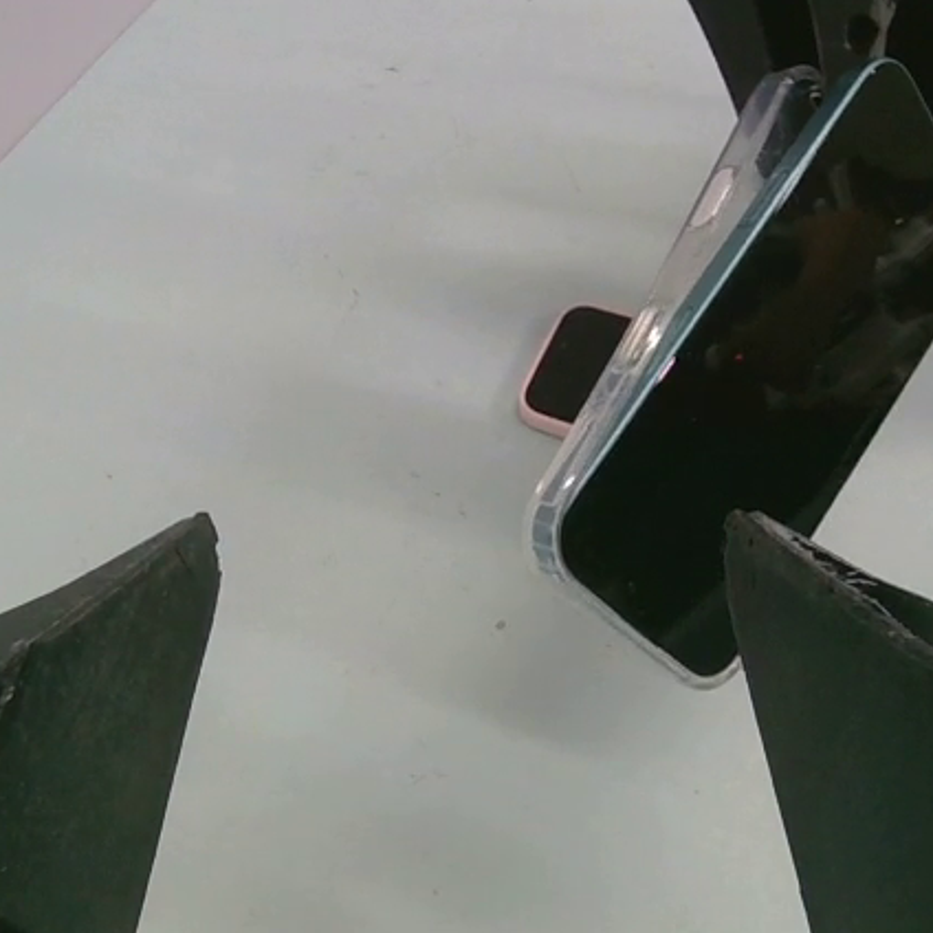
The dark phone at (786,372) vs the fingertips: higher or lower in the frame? higher
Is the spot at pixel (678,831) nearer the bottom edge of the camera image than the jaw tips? yes
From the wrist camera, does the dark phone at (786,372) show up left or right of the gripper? right
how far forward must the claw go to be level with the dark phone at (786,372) 5.3 centimetres
